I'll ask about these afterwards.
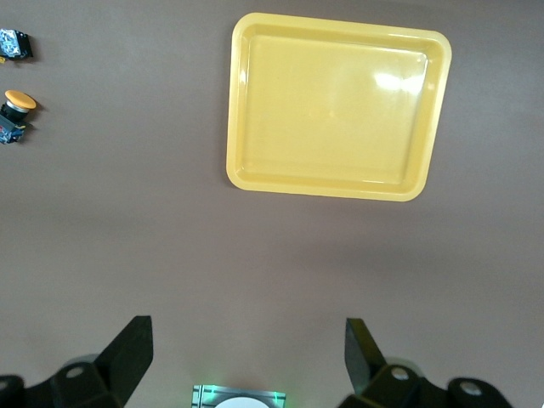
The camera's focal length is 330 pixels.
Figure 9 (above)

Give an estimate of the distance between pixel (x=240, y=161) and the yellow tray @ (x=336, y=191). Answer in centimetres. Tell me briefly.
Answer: Straight-line distance, pixel (x=240, y=161) to the yellow tray @ (x=336, y=191): 16.8cm.
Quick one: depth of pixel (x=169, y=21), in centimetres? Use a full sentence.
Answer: Pixel (x=169, y=21) has a depth from the camera of 49.8cm.
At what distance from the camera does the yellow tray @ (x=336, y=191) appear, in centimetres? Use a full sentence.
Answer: The yellow tray @ (x=336, y=191) is at a depth of 55.4cm.
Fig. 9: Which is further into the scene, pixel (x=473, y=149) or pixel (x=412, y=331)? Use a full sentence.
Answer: Of the pair pixel (x=473, y=149) and pixel (x=412, y=331), the one farther out is pixel (x=412, y=331).
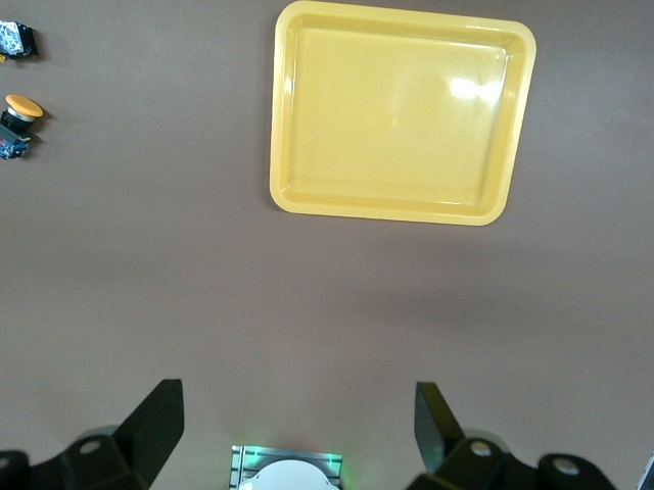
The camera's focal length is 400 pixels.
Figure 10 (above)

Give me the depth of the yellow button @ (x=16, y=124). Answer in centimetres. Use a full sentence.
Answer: The z-distance from the camera to the yellow button @ (x=16, y=124) is 50.8cm.
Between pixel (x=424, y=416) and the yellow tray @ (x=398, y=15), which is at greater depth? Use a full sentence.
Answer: Comparing the yellow tray @ (x=398, y=15) and pixel (x=424, y=416), the more distant object is the yellow tray @ (x=398, y=15).
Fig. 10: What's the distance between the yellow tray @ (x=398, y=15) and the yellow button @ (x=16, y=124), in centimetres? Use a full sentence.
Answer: Going straight from the yellow tray @ (x=398, y=15) to the yellow button @ (x=16, y=124) covers 50.8cm.
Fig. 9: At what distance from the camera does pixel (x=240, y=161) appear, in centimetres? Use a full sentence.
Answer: The distance from the camera to pixel (x=240, y=161) comes out to 55.3cm.
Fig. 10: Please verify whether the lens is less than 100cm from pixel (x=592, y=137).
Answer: Yes.
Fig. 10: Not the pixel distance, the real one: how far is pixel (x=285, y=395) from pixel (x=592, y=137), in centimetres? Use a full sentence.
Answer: The Euclidean distance from pixel (x=285, y=395) to pixel (x=592, y=137) measures 61.6cm.
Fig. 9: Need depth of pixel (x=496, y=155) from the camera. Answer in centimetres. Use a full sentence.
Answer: The distance from the camera to pixel (x=496, y=155) is 56.5cm.
